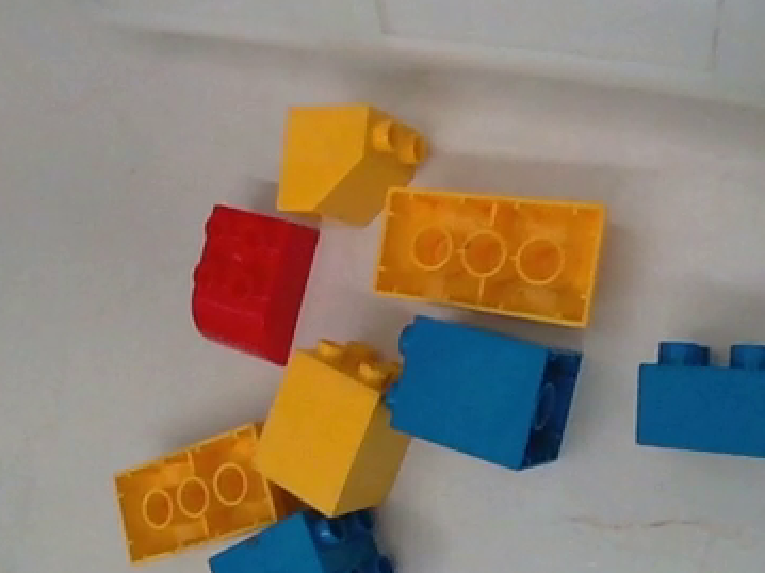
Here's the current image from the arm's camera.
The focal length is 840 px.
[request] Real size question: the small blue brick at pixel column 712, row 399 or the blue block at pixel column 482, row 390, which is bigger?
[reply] blue block
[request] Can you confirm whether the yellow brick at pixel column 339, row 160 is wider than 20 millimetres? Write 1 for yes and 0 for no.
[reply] 1
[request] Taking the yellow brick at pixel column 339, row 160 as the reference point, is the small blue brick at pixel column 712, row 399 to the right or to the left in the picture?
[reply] right
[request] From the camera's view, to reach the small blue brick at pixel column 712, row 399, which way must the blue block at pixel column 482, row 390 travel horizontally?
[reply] right
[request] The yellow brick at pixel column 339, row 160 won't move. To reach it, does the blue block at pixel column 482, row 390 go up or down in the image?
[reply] up
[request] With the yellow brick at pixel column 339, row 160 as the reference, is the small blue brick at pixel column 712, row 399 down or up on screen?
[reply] down
